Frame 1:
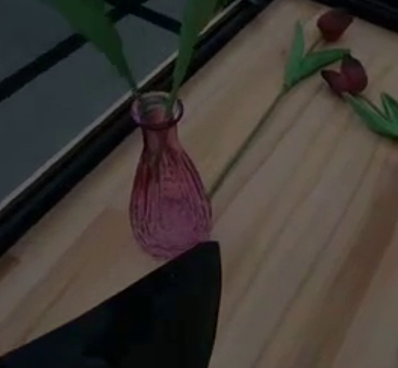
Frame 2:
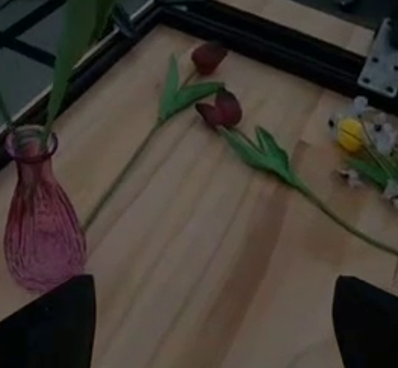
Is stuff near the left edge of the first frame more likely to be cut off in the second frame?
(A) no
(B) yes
B
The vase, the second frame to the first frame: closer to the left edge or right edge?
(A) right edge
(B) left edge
A
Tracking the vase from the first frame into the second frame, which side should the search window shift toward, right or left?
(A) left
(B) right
A
